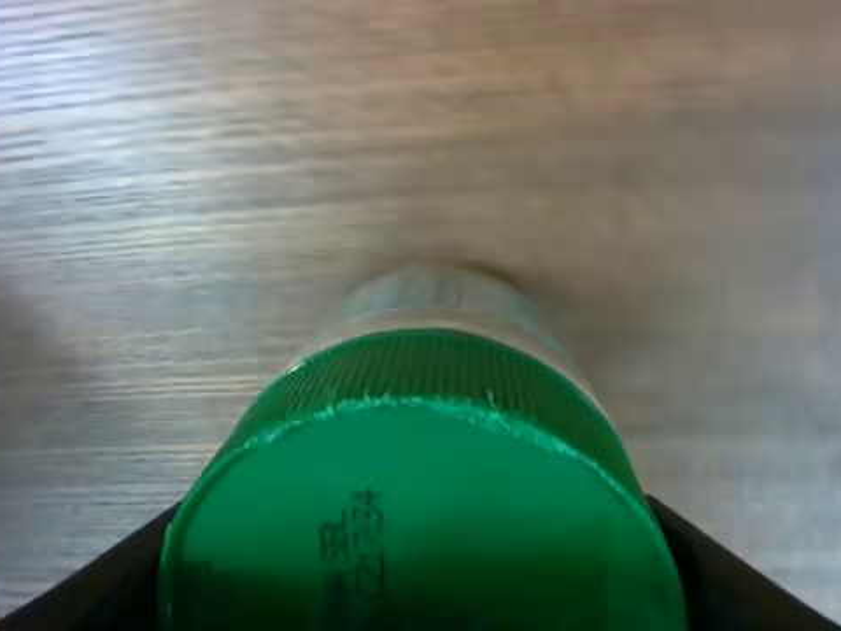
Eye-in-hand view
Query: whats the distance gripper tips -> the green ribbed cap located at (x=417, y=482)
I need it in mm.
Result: 33 mm.
